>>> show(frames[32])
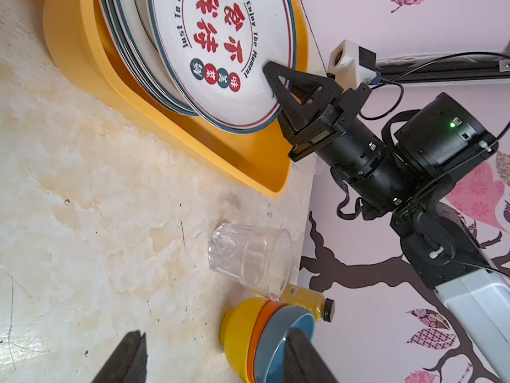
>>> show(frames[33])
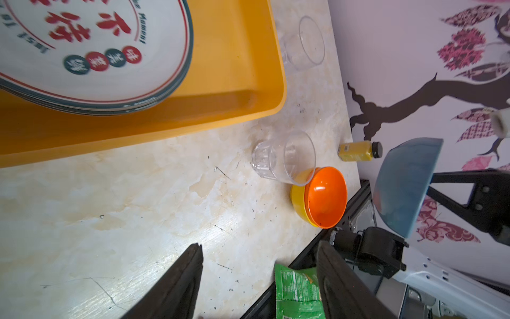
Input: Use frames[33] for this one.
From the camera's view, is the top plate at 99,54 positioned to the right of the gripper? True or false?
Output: False.
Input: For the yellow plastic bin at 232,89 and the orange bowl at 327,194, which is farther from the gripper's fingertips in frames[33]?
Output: orange bowl
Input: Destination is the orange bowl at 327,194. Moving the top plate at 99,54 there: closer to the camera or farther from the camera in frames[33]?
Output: farther
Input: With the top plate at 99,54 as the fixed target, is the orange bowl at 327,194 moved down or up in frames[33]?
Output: up
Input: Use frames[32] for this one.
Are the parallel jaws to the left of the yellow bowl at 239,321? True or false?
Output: True.
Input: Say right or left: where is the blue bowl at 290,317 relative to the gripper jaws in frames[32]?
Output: right
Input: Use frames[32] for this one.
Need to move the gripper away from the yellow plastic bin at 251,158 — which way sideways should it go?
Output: left
